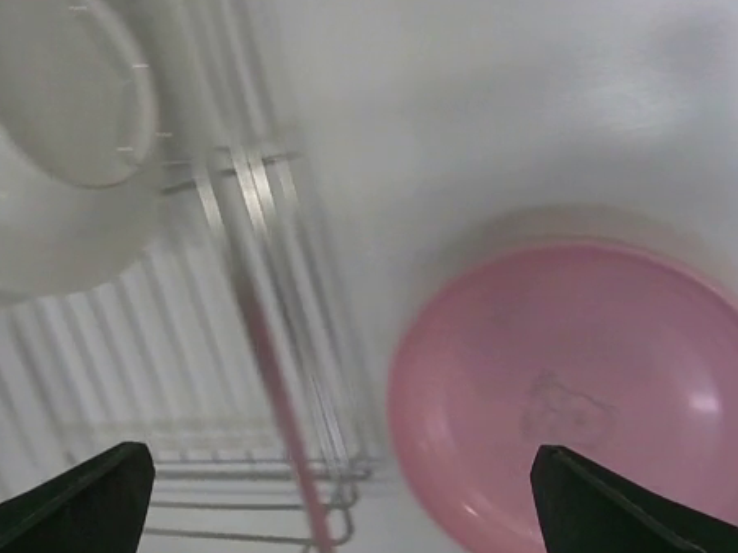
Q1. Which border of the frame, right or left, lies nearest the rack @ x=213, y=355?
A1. left

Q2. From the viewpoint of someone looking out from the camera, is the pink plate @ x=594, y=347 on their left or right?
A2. right

